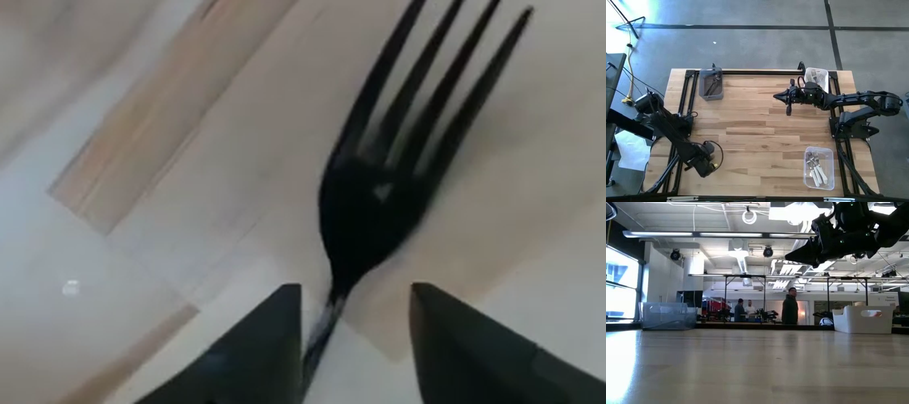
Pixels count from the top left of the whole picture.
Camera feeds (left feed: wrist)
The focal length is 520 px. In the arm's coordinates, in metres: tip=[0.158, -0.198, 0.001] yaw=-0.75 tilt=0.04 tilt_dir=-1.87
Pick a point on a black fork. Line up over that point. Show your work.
Black fork: pixel (403, 133)
Going straight down, the gripper lands at: (355, 277)
Error right in the picture ≈ 0.009 m
Error up in the picture ≈ 0.034 m
Picture right, in the arm's axes = (cos(yaw), sin(yaw)) = (cos(-0.75), sin(-0.75)) = (0.732, -0.682)
Picture up, in the arm's axes = (-sin(yaw), cos(yaw)) = (0.682, 0.732)
Move = error right × picture right + error up × picture up = 0.009 × (0.732, -0.682) + 0.034 × (0.682, 0.732) = (0.030, 0.019) m
Goal = tip + move = (0.158, -0.198) + (0.030, 0.019) = (0.188, -0.179) m
Distance to move = √(0.030² + 0.019²) = 0.036 m
Lined up before the move (within 0.02 m)? 0.036 ≥ 0.02, so no
